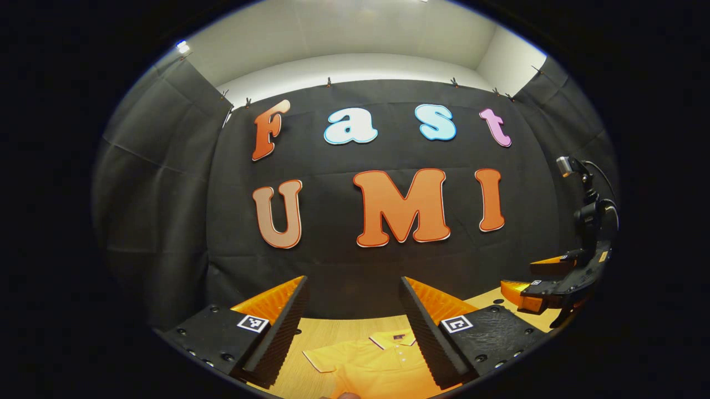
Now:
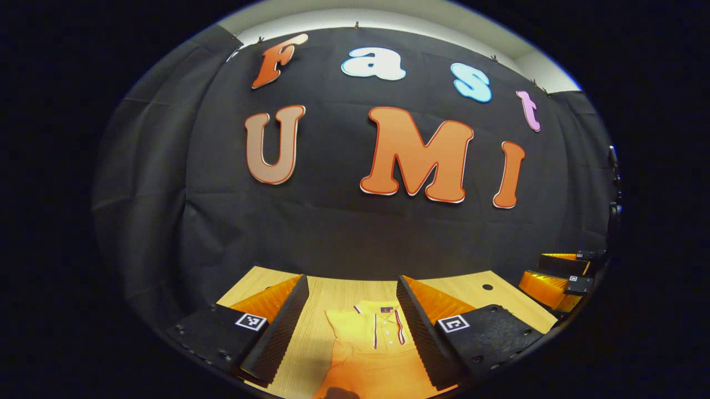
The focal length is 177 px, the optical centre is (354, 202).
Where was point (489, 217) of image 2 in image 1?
[480, 242]
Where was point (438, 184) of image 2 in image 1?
[423, 228]
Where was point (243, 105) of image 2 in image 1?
[248, 177]
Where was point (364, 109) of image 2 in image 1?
[348, 176]
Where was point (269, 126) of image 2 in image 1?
[274, 199]
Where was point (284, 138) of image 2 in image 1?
[288, 209]
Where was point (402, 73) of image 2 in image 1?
[375, 132]
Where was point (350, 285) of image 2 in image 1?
[366, 324]
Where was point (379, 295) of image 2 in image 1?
[391, 327]
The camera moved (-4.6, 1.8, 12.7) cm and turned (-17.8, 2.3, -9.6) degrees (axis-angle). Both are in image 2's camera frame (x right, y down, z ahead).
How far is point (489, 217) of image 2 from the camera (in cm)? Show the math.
In image 1: (480, 242)
Lens distortion: too large to triangulate
Depth by eye ≈ 59.5 cm
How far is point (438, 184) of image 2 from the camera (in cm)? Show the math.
In image 1: (423, 228)
Lens distortion: too large to triangulate
Depth by eye ≈ 55.9 cm
